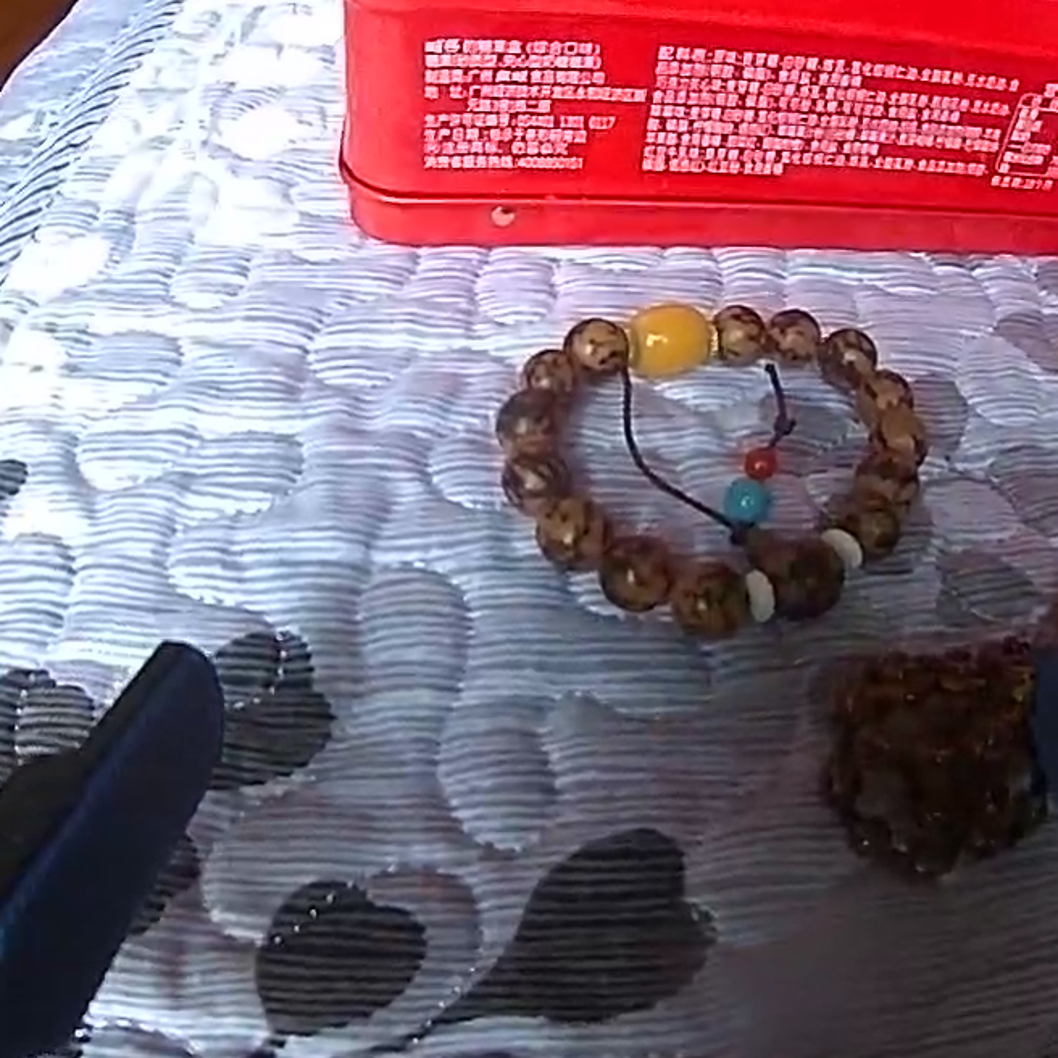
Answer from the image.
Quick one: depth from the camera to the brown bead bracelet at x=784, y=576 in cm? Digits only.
14.9
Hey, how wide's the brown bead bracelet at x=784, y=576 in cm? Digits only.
7.0
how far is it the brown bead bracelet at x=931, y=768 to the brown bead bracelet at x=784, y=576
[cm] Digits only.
3.7
